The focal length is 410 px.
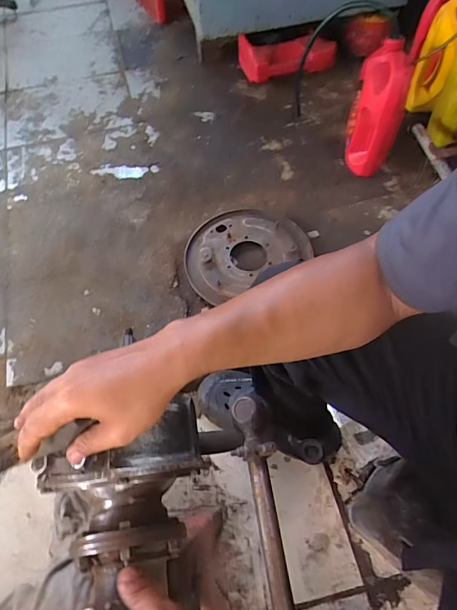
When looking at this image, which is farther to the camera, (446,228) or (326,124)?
(326,124)

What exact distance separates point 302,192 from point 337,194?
8.6 cm

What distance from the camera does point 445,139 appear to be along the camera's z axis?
0.963m

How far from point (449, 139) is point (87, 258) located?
906 millimetres

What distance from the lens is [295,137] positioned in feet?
3.576

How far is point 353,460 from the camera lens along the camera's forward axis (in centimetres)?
74.4

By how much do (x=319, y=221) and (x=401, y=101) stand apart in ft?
0.963

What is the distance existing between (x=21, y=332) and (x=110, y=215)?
1.199 feet

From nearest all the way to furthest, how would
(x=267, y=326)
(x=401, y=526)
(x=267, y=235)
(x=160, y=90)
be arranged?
(x=267, y=326)
(x=401, y=526)
(x=267, y=235)
(x=160, y=90)

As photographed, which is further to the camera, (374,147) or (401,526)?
(374,147)

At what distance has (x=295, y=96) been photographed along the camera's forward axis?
108.2cm

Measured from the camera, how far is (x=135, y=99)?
4.113ft

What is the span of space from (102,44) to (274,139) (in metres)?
0.753

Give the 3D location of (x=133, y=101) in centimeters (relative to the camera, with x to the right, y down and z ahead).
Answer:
(-29.1, -62.4, 125.2)

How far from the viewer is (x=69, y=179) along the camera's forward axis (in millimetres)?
1138

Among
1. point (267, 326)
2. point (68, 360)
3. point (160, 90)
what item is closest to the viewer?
point (267, 326)

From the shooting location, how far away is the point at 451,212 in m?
0.298

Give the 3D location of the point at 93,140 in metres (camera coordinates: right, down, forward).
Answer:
(-0.407, -0.495, 1.227)

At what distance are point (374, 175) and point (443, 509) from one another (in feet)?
2.472

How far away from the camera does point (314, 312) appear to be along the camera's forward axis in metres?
0.348

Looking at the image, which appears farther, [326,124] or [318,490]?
[326,124]

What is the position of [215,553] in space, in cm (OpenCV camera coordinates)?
(-2.2, 42.4, 69.6)

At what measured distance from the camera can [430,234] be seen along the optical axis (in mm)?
309
